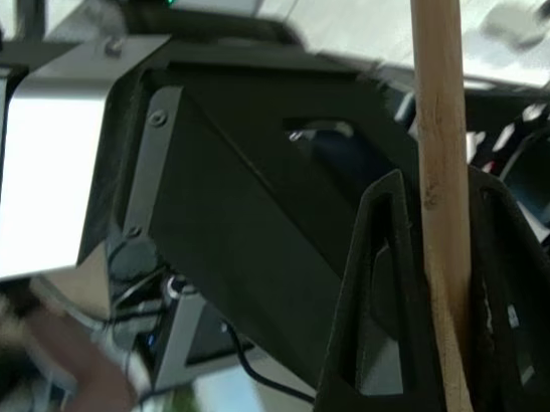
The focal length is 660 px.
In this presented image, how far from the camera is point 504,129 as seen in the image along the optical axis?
22.32 inches

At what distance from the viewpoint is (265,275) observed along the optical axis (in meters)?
0.369

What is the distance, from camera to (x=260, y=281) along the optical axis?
374mm

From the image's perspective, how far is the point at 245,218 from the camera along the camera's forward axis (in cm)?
37.6

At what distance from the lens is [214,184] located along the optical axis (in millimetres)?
400

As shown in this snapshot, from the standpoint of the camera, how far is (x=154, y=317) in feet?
1.762

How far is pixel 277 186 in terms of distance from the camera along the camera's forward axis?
1.173 ft

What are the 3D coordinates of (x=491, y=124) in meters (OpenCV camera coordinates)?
(0.192, -0.073, 0.561)

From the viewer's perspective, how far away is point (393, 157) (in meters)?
0.429

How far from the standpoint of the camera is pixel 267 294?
0.370 meters

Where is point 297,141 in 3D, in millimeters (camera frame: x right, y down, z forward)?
(15, -40, 405)

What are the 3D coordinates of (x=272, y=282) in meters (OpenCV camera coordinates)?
(0.000, 0.042, 0.363)
